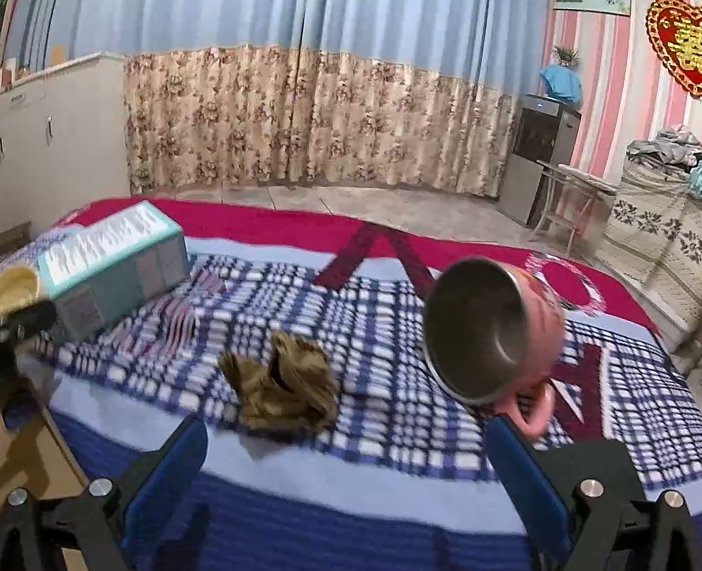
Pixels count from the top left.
* **range to the crumpled brown paper wad at (282, 390):** 15.1 cm
* **pixel (246, 554)/the pink mug at (538, 335) closer to camera:** pixel (246, 554)
* **pixel (529, 492) distance from lens:** 7.0 cm
* **pixel (580, 104) depth (from camera):** 192.3 cm
